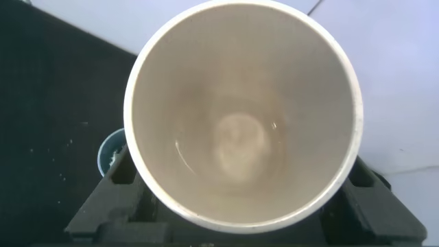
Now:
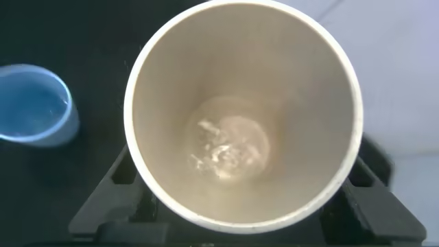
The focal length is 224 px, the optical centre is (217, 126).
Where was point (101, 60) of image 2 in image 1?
[21, 174]
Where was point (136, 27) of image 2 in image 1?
[60, 119]
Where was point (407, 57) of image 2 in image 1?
[373, 83]
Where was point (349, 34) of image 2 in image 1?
hidden
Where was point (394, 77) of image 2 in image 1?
[366, 103]
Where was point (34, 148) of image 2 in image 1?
out of view
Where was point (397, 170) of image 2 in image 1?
[396, 187]
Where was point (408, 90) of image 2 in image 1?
[385, 113]
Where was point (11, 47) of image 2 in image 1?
out of view
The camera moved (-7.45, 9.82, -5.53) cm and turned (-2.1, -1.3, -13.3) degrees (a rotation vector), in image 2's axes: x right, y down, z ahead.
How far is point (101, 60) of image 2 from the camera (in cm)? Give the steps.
In image 1: (21, 174)
Lens distortion: small
Without the rotation = (21, 174) rotated by (2.1, 1.3, 13.3) degrees = (26, 120)
Disparity in x = 26 − 101 = -75 px
Pixels from centre = 26 − 217 = -191 px
Depth = (focal length × move right − pixels from centre × move ahead) / disparity = (224 × (-7.45) − (-191) × (-5.53)) / (-75) = (-1668.8 − 1056.23) / (-75) = -2725.03 / (-75) = 36.3 cm
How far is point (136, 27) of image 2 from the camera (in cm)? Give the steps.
In image 1: (60, 119)
Lens distortion: small
Without the rotation = (60, 119) rotated by (2.1, 1.3, 13.3) degrees = (73, 76)
Disparity in x = 73 − 136 = -63 px
Pixels from centre = 73 − 217 = -144 px
Depth = (focal length × move right − pixels from centre × move ahead) / disparity = (224 × (-7.45) − (-144) × (-5.53)) / (-63) = (-1668.8 − 796.32) / (-63) = -2465.12 / (-63) = 39.1 cm
